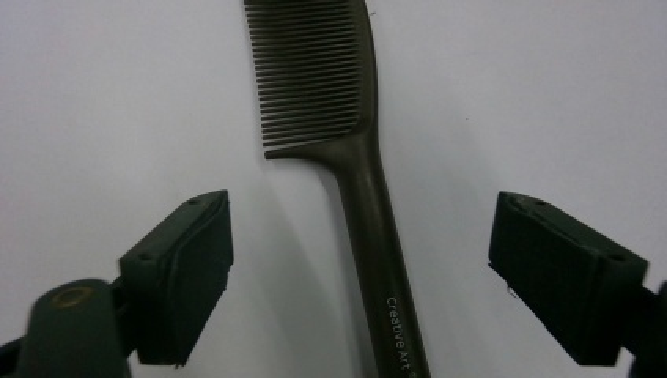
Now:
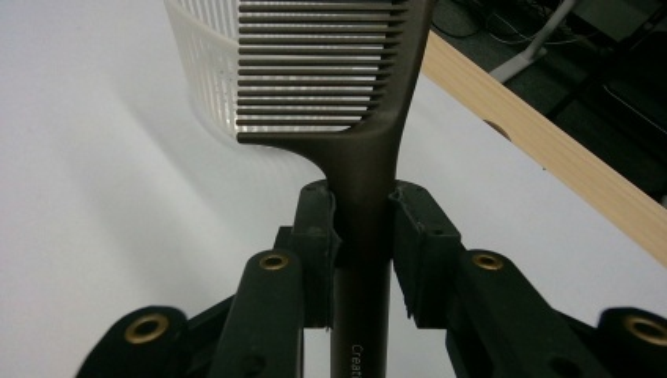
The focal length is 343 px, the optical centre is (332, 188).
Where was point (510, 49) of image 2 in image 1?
out of view
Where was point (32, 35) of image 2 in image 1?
out of view
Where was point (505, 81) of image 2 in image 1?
out of view
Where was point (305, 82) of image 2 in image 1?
moved
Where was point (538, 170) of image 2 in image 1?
out of view
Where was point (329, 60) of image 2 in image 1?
moved
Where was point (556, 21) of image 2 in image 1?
out of view
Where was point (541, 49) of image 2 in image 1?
out of view
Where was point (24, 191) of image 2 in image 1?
out of view
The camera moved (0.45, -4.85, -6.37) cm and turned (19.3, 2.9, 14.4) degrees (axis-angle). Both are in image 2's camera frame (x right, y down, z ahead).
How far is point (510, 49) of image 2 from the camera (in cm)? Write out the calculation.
Same point in image 1: out of view, so can't triangulate
Depth by eye ≈ 145.4 cm
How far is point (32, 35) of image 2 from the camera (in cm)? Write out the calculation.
Same point in image 1: out of view, so can't triangulate
Depth by eye ≈ 27.8 cm
